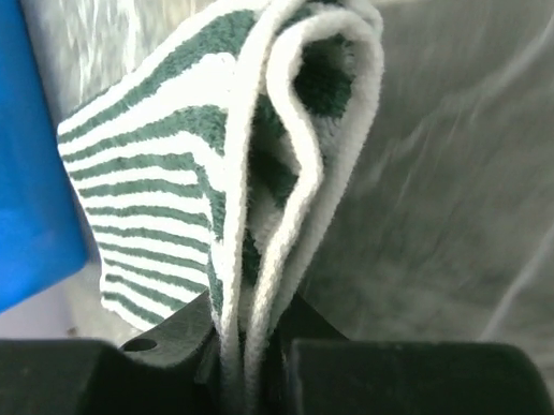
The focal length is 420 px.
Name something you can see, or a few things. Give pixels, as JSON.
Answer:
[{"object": "striped towel", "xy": [184, 168]}]

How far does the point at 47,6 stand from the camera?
1.198 feet

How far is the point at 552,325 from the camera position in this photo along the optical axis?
0.12m

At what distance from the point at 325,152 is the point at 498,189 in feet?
0.23

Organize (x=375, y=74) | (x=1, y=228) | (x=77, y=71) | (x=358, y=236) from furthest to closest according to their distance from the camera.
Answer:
(x=1, y=228) → (x=77, y=71) → (x=358, y=236) → (x=375, y=74)

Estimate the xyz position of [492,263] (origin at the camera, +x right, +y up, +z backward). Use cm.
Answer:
(6.7, -1.8, -13.2)

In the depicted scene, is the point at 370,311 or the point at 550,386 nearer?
the point at 550,386

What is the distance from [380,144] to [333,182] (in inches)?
2.90

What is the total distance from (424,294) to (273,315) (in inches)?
3.47

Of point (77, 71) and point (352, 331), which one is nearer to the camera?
point (352, 331)

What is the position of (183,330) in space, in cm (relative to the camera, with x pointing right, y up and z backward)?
(-1.8, -2.4, -8.2)

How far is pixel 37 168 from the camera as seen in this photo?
44.6 centimetres

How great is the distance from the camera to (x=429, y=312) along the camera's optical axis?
0.508 ft

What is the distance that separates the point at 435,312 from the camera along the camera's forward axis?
0.15m

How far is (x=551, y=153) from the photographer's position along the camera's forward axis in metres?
0.11

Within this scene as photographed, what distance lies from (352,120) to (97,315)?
0.58m

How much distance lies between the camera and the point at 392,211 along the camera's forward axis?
0.15 meters

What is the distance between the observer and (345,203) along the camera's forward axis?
0.17 metres
